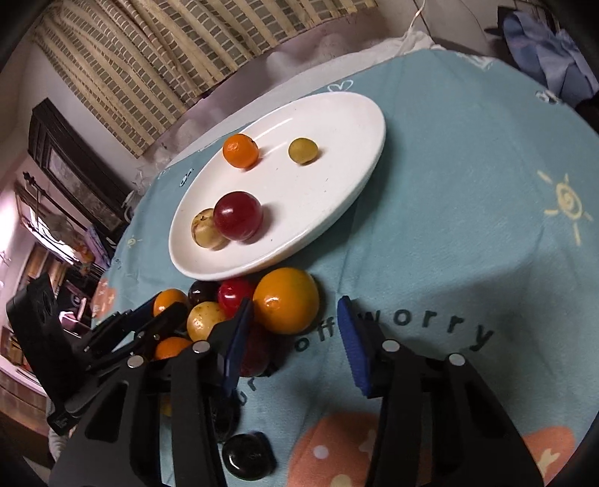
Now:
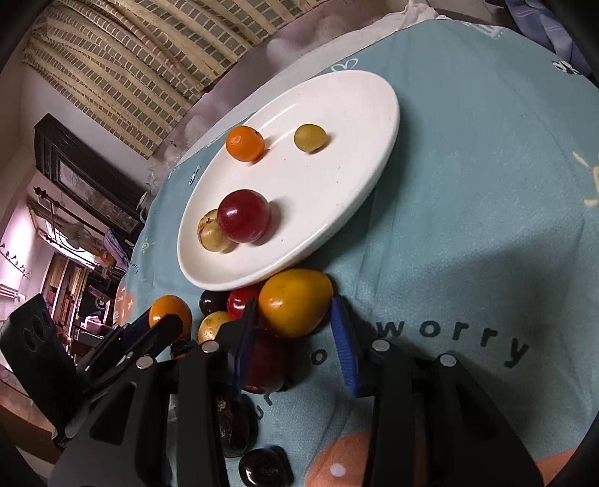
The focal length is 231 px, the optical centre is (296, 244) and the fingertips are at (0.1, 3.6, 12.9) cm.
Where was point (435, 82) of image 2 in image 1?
[421, 108]
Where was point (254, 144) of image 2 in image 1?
[250, 152]
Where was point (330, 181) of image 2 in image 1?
[318, 191]
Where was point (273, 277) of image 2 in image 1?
[263, 273]
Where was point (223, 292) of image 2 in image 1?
[212, 282]
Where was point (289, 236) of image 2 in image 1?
[278, 237]
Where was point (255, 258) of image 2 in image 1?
[244, 254]
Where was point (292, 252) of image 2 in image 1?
[279, 250]
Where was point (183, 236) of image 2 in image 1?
[176, 232]
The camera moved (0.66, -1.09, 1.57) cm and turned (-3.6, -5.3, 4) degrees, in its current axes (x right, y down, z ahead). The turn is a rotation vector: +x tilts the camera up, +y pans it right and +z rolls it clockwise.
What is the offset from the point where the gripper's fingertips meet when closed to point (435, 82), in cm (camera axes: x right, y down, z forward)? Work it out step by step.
In image 1: (421, 108)
Lens distortion: too large to triangulate
Depth by eye ≈ 12.6 cm
Right of the camera ≈ 11.3 cm
Down from the camera ≈ -13.1 cm
From the fingertips = (right, down, depth) − fingertips = (11.3, -13.1, 12.6) − (0.1, 3.6, 12.9) = (11.2, -16.7, -0.3) cm
Is that point where the fingertips would close? no
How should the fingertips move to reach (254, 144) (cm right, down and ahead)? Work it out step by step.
In image 1: (250, 152)
Lens distortion: too large to triangulate
Depth by eye ≈ 24.0 cm
Right of the camera ≈ -4.7 cm
Down from the camera ≈ -11.3 cm
From the fingertips = (right, down, depth) − fingertips = (-4.7, -11.3, 24.0) − (0.1, 3.6, 12.9) = (-4.8, -14.9, 11.1) cm
Is that point where the fingertips would close? no
